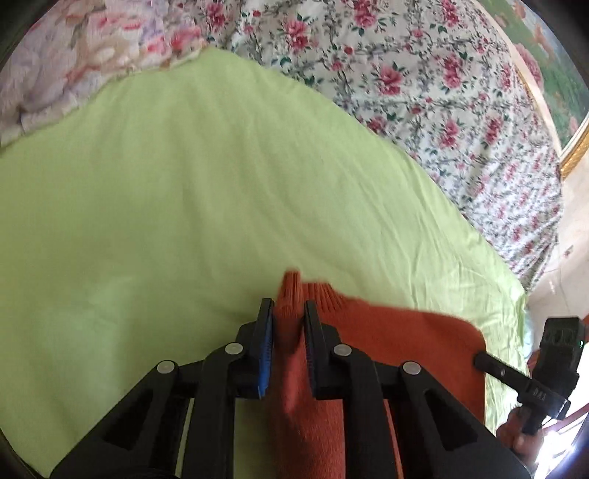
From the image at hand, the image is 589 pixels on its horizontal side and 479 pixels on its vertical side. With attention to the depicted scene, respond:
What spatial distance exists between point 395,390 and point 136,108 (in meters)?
0.296

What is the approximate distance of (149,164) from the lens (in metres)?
0.155

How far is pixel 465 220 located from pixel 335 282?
1.384 feet

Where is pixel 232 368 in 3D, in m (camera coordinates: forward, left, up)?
(0.070, 0.020, -0.042)

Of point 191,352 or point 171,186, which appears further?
point 171,186

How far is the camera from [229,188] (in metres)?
0.183

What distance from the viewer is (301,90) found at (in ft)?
0.913

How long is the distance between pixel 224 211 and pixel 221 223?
0.038 feet

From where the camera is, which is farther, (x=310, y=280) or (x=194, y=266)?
(x=310, y=280)

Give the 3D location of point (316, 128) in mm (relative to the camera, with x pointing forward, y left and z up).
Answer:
(265, -34, 155)

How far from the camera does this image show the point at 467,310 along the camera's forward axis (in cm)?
32.1

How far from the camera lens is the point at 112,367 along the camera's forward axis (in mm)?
88

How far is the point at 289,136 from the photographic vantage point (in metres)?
0.241

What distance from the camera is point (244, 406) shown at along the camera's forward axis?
0.121 meters

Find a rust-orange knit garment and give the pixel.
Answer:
(387,335)

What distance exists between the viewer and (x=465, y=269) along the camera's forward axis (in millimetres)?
357

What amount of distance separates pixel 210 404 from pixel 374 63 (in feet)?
1.292

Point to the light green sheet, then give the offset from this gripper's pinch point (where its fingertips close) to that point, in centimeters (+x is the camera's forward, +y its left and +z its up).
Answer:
(183, 203), offset (2.8, 8.1, 6.9)
